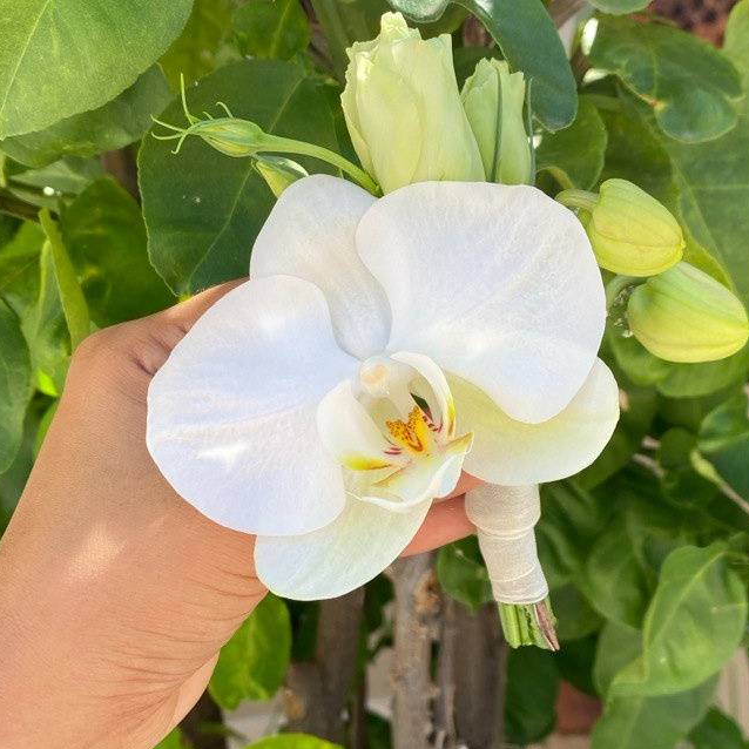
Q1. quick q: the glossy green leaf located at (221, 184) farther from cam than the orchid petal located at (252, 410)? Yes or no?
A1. Yes

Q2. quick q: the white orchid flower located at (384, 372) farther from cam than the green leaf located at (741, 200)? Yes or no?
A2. No

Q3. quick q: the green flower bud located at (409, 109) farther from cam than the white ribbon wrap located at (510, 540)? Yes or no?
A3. No

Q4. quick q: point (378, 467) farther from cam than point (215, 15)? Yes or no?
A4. No

